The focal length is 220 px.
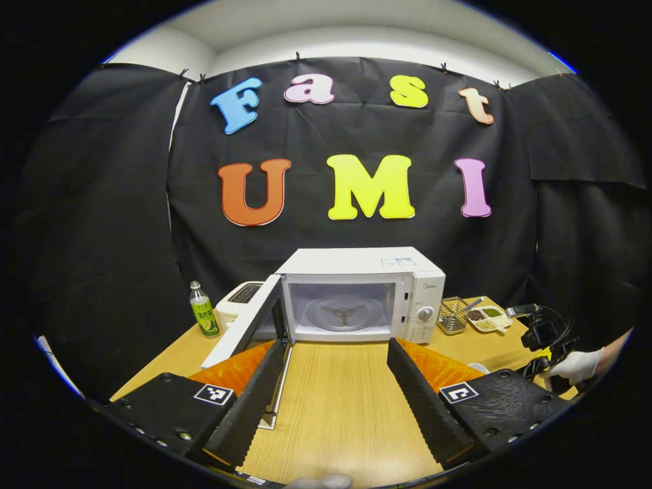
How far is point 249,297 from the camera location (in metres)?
0.52

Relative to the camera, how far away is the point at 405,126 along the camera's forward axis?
0.73 metres

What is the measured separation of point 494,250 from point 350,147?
0.80 meters

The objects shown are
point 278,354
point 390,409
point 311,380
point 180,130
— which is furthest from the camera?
point 180,130

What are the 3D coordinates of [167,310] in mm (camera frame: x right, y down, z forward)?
(-694, 313, 715)

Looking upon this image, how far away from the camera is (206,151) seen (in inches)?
29.17

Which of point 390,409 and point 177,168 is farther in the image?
point 177,168

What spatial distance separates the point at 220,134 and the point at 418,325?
3.483 ft

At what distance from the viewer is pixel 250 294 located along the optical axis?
21.47 inches

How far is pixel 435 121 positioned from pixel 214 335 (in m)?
1.24

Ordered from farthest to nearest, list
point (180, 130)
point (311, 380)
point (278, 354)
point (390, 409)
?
point (180, 130) → point (311, 380) → point (390, 409) → point (278, 354)

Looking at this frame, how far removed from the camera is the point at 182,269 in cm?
78.7

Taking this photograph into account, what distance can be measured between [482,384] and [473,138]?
1.07 metres

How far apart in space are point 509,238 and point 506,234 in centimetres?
2.7

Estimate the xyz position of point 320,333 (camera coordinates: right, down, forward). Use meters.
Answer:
(-0.016, 0.268, 0.535)

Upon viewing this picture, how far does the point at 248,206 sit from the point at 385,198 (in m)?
0.52

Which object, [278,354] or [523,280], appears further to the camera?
[523,280]

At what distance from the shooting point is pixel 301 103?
2.396 feet

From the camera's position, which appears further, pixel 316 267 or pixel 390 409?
pixel 316 267

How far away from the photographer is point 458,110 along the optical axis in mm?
671

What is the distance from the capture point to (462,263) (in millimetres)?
784

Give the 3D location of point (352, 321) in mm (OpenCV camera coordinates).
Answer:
(74, 247, 573)

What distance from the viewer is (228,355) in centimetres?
19.8
